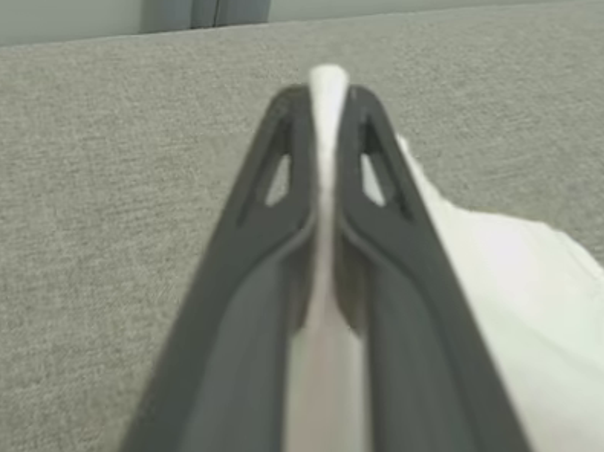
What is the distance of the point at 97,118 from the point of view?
9.87 inches

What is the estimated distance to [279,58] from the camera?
28.6 centimetres

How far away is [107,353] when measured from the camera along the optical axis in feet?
0.65

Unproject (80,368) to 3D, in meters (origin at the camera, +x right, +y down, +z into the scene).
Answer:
(-0.055, 0.035, 0.194)

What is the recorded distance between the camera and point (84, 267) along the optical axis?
211mm

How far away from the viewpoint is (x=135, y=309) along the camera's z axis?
206 mm

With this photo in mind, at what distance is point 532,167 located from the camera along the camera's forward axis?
0.27 metres

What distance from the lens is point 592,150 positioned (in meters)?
0.29

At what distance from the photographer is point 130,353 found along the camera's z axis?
0.20 meters

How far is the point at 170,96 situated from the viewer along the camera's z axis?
0.866 feet
